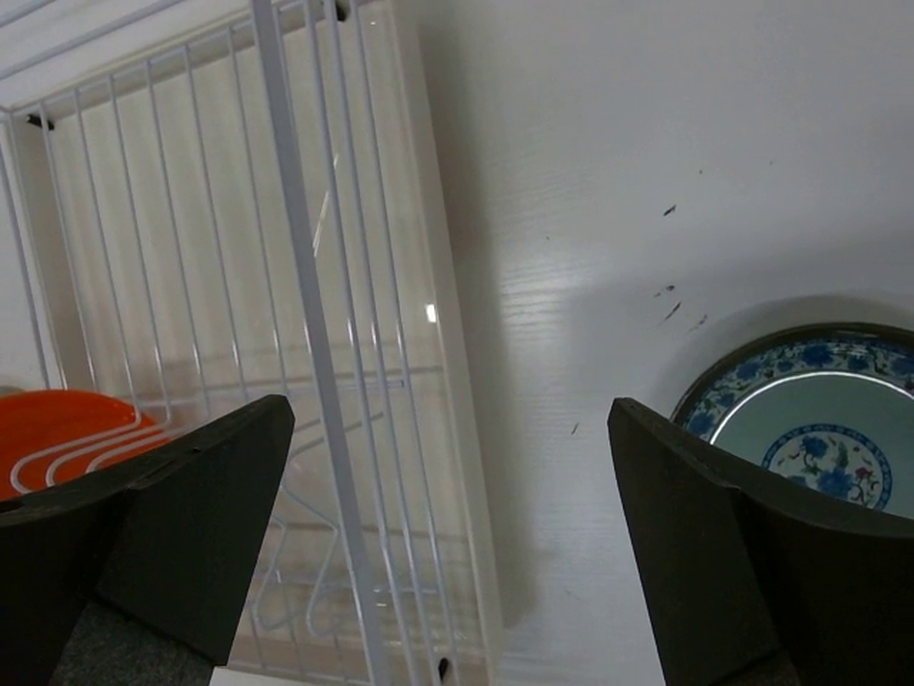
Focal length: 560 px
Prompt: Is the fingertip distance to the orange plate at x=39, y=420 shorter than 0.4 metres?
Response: yes

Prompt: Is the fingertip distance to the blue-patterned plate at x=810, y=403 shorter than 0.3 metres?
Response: yes

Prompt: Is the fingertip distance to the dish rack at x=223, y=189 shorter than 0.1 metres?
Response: no

